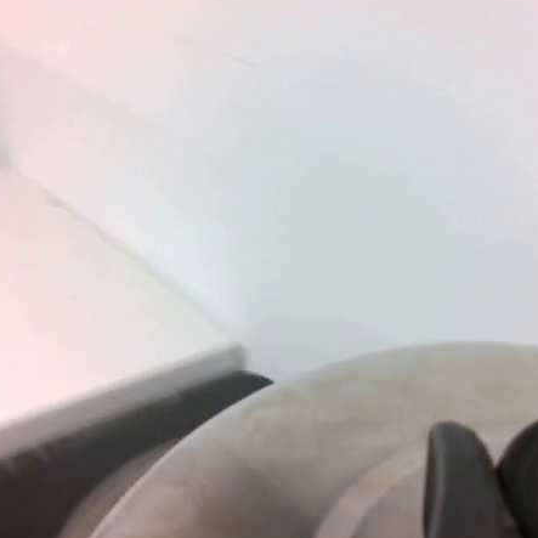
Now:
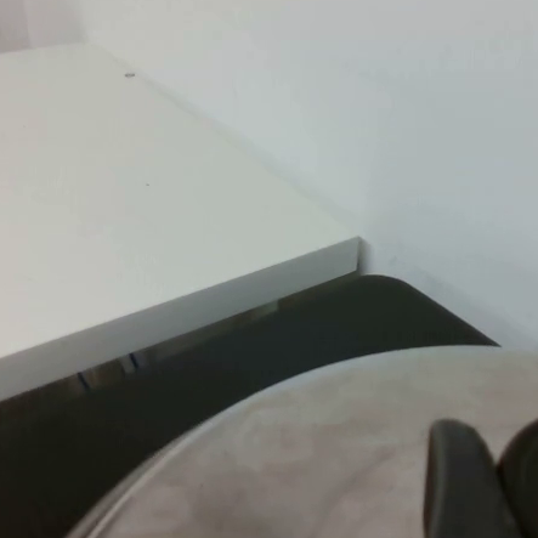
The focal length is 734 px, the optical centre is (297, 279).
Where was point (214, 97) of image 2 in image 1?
[127, 230]
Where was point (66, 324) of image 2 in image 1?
[16, 414]
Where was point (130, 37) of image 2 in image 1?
[56, 175]
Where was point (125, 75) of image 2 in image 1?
[50, 203]
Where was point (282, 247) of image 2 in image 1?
[179, 351]
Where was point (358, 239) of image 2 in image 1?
[237, 345]
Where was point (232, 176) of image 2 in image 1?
[141, 294]
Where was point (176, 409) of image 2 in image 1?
[104, 473]
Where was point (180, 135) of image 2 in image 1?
[98, 258]
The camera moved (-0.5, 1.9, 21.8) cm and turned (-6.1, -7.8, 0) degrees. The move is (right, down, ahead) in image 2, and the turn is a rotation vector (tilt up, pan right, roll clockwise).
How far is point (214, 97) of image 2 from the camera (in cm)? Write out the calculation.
In image 1: (127, 230)
Lens distortion: small
Without the rotation = (127, 230) rotated by (6.1, 7.8, 0) degrees = (228, 152)
Shift in y = 152 − 97 = 55 px
Pixels from centre = 152 − 279 = -127 px
Depth = (focal length × move down − pixels from centre × move ahead) ÷ shift = (734 × 1.9 − (-127) × 21.8) ÷ 55 = (1394.6 − (-2768.6)) ÷ 55 = 4163.2 ÷ 55 = 75.7 cm
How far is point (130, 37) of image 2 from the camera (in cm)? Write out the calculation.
In image 1: (56, 175)
Lens distortion: small
Without the rotation = (56, 175) rotated by (6.1, 7.8, 0) degrees = (159, 99)
Shift in y = 99 − 37 = 62 px
Pixels from centre = 99 − 279 = -180 px
Depth = (focal length × move down − pixels from centre × move ahead) ÷ shift = (734 × 1.9 − (-180) × 21.8) ÷ 62 = (1394.6 − (-3924)) ÷ 62 = 5318.6 ÷ 62 = 85.8 cm
